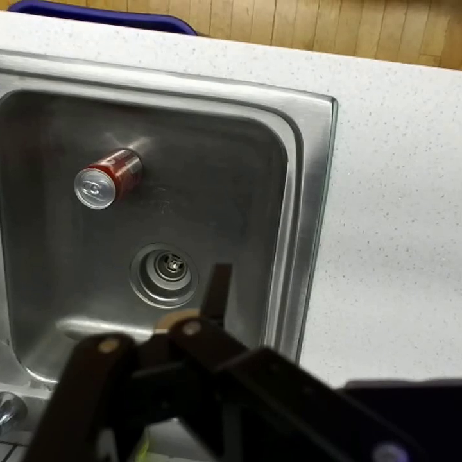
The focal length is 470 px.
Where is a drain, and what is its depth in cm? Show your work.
Position in the image: (162, 268)
Edge pixels: (133, 261), (194, 291)
Apparent size = sqrt((194 - 133)^2 + (291 - 261)^2) = 68 px
Actual size ≈ 11.0 cm
Distance from the camera = focal length * actual size / apparent size = 470 * 11.0 / 68 = 76.0 cm
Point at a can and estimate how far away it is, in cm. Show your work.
Position in the image: (110, 175)
Edge pixels: (97, 161), (121, 197)
Apparent size = sqrt((121 - 97)^2 + (197 - 161)^2) = 43 px
Actual size ≈ 5.5 cm
Distance from the camera = focal length * actual size / apparent size = 470 * 5.5 / 43 = 60.1 cm
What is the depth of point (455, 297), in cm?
57.9
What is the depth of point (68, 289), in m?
0.768
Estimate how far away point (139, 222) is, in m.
0.725
